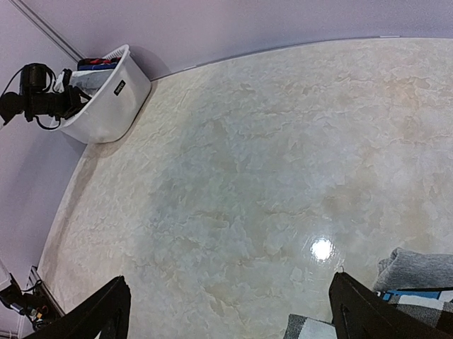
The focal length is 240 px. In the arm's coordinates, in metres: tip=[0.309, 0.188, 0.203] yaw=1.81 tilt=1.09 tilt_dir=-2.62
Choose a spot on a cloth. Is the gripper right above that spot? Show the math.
Cloth: pixel (408, 268)
Where the gripper would land: (311, 296)
Offset right in the picture ~ 0.105 m
Offset up in the picture ~ 0.004 m
Picture right, in the arm's axes = (cos(yaw), sin(yaw)) = (cos(1.81), sin(1.81)) = (-0.237, 0.972)
Picture up, in the arm's axes = (-sin(yaw), cos(yaw)) = (-0.972, -0.237)
Move = offset right * picture right + offset up * picture up = 0.105 * (-0.237, 0.972) + 0.004 * (-0.972, -0.237) = (-0.029, 0.101) m
Goal = tip + move = (0.309, 0.188) + (-0.029, 0.101) = (0.280, 0.289) m
Length of the move = sqrt((-0.029)**2 + 0.101**2) = 0.105 m
Lined up (within 0.02 m)? 0.105 >= 0.02, so no
